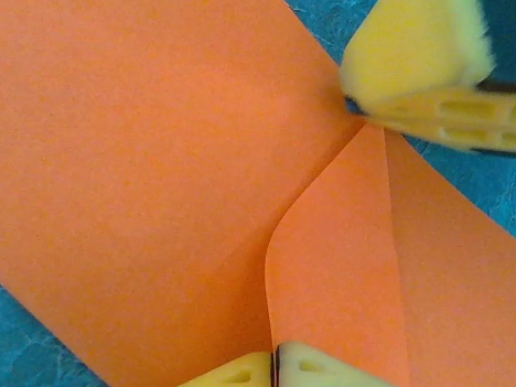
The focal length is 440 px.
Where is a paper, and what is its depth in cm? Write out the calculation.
Location: (136, 109)
Edge pixels: (103, 376), (353, 120)
Size in the image = √((353 − 103)² + (376 − 120)²) = 358 px
True size ≈ 8.5 cm
Distance from the camera = focal length × true size / size in the image = 440 × 8.5 / 358 = 10.4 cm
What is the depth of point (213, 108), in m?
0.103
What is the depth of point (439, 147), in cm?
12.8
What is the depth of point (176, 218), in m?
0.094
